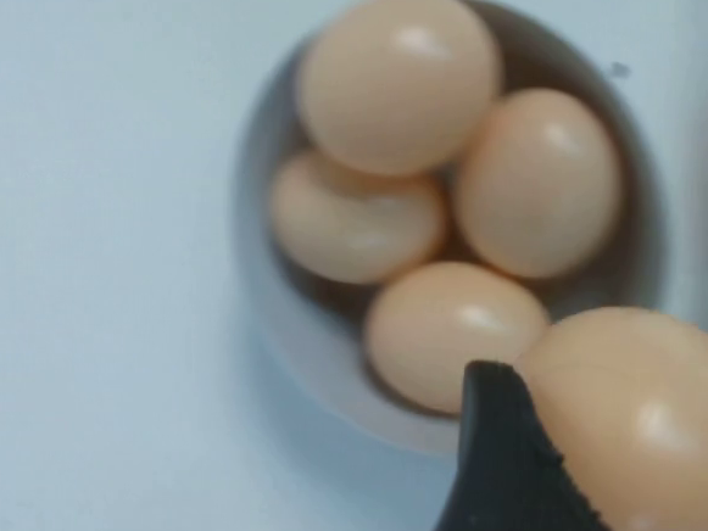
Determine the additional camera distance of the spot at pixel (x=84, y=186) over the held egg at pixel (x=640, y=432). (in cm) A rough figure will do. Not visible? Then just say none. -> 19
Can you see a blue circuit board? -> nope
